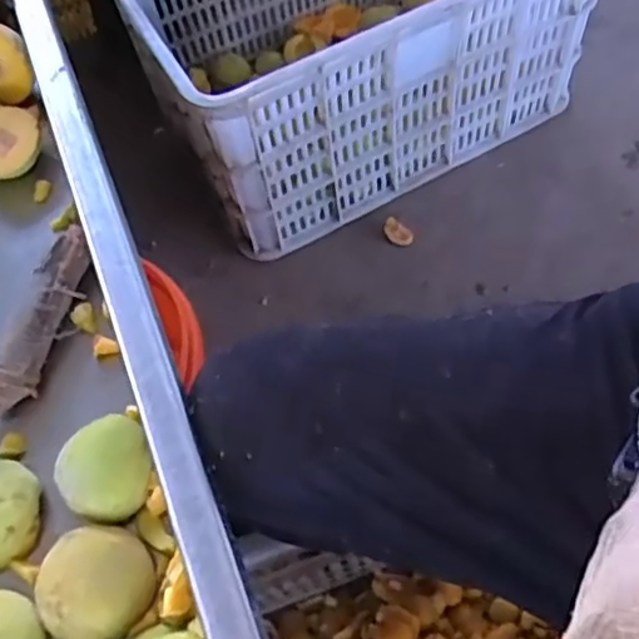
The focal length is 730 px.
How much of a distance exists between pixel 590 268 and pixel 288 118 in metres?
0.445

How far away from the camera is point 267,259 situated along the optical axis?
0.956 meters

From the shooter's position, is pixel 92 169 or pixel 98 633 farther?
pixel 92 169

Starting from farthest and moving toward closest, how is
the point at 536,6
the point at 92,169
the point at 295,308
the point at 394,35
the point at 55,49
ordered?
the point at 295,308 → the point at 536,6 → the point at 394,35 → the point at 55,49 → the point at 92,169

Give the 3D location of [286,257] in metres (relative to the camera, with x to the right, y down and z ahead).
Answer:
(-0.043, -0.082, 0.954)

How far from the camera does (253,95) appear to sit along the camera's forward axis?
0.696m

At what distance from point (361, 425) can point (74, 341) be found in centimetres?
20.4

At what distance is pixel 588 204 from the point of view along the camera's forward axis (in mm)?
971

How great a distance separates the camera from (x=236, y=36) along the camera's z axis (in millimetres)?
1094

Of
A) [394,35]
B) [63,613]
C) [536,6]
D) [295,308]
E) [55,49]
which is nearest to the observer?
[63,613]

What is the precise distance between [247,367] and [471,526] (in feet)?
0.435

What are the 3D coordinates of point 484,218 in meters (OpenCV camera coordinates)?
(0.222, -0.137, 0.971)

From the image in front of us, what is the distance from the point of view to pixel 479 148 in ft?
3.326

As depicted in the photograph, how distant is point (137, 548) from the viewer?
0.386 metres

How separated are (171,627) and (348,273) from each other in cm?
62.3

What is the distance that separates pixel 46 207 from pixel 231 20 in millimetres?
675

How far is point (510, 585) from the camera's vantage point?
0.381m

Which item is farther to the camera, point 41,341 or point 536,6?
point 536,6

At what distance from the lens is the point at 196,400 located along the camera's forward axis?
15.02 inches

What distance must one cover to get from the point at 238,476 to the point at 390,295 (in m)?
0.598

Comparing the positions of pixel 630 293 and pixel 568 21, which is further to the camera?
pixel 568 21

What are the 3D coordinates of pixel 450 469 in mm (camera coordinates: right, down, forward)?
(62, 70, 355)

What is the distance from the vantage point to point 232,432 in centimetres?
36.1
